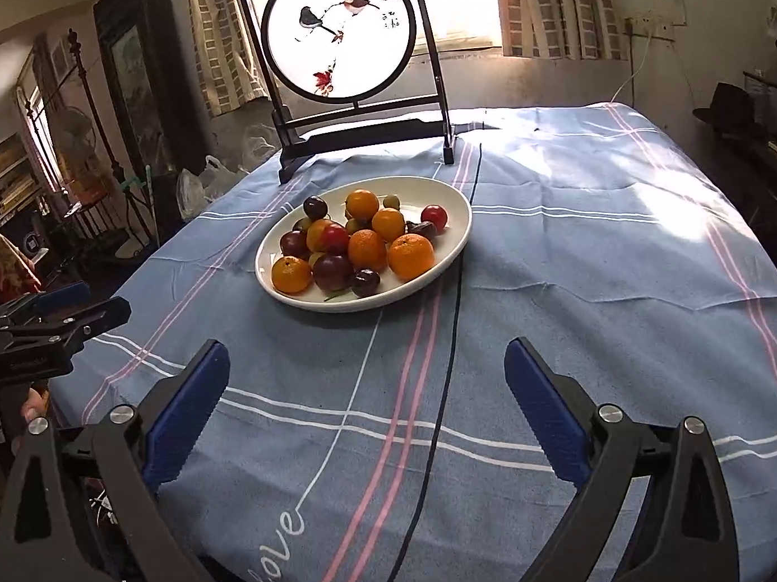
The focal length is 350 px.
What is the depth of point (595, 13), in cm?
72.9
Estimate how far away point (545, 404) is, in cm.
7.9
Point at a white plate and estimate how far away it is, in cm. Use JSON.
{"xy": [417, 193], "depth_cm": 46.4}
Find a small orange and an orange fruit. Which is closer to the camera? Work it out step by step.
Small orange: at (361, 203), depth ~ 40.0 cm
Orange fruit: at (411, 254), depth ~ 32.5 cm
Depths: 32.5 < 40.0
Closer: orange fruit
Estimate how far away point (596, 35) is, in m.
0.774
